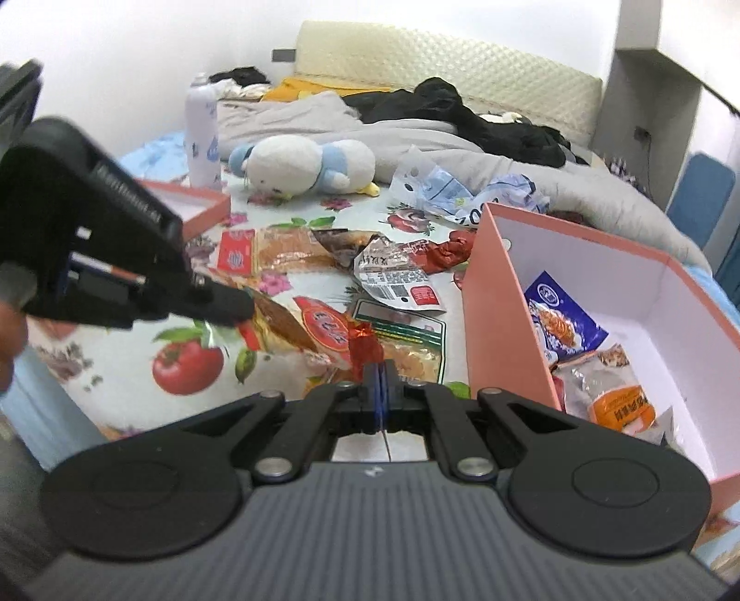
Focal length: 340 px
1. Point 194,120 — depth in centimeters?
Its depth is about 44.5cm.
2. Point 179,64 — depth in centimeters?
Its depth is about 130.5cm.
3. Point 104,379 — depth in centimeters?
Its depth is about 22.9cm.
